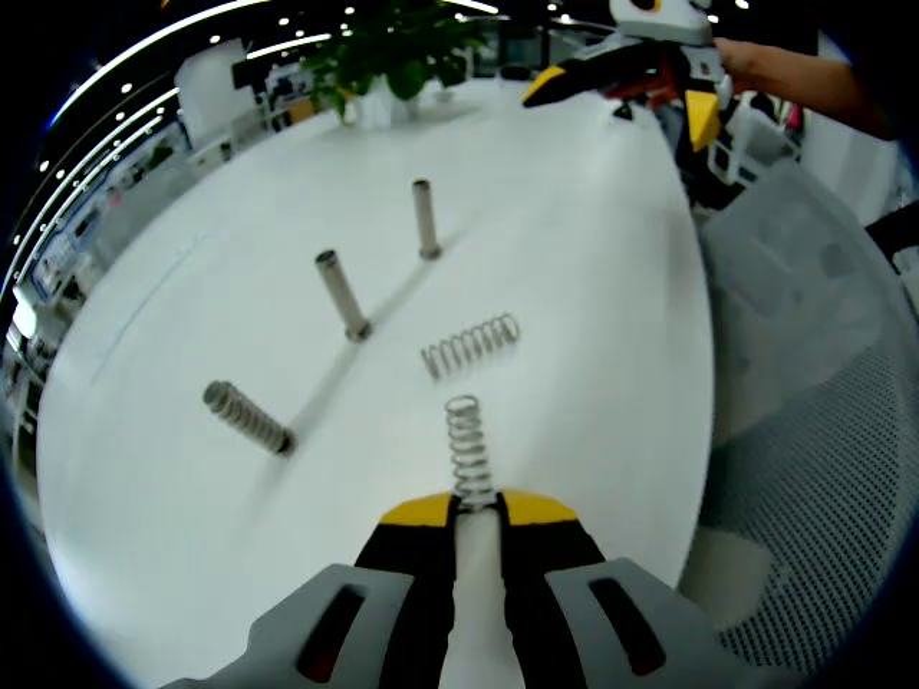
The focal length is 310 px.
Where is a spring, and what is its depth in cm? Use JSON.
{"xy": [474, 487], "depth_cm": 12.1}
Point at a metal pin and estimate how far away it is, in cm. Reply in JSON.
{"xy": [326, 261], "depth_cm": 12.5}
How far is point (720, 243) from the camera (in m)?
0.214
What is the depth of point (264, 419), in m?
0.113
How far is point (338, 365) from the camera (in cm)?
15.9
